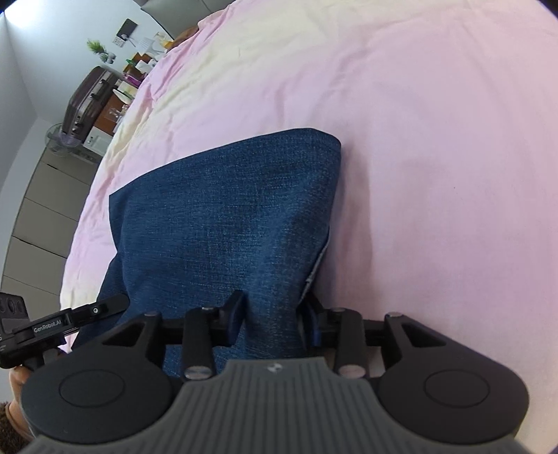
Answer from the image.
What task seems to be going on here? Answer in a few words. Folding a dark blue cloth item
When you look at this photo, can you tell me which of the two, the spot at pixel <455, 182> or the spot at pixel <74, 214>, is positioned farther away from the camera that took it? spot at pixel <74, 214>
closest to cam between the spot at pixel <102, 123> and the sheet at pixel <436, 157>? sheet at pixel <436, 157>
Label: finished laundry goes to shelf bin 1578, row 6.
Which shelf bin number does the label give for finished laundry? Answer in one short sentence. The label gives shelf bin 1578.
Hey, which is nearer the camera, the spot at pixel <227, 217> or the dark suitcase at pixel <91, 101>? spot at pixel <227, 217>
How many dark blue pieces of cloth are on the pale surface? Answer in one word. One
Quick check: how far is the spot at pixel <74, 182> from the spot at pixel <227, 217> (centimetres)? 310.3
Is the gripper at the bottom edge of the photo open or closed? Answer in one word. Open
